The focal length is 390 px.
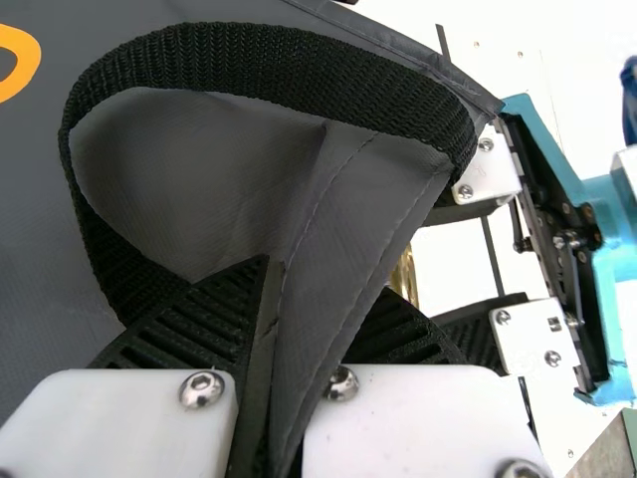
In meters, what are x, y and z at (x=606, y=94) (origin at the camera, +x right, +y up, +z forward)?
(0.503, 0.242, 0.671)

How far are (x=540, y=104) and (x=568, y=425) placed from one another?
21.69 inches

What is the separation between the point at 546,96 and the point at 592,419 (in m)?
0.578

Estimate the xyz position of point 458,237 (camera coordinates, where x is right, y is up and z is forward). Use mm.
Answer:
(188, -6, 522)

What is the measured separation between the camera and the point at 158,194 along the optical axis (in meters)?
0.186

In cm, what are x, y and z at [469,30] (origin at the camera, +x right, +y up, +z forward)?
(23.9, 32.2, 61.2)

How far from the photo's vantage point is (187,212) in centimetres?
18.7

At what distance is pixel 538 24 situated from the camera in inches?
26.12

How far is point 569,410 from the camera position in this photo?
2.000 feet

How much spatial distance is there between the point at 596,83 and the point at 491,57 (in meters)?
0.213

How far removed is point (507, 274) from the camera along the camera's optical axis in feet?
1.868

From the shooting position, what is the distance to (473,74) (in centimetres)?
60.3

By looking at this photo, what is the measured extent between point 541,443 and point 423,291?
0.318m

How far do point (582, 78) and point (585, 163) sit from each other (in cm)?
15.5

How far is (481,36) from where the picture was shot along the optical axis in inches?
24.79

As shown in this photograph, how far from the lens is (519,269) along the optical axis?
1.935 feet

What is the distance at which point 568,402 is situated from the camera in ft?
2.010

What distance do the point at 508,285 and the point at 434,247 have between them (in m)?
0.161
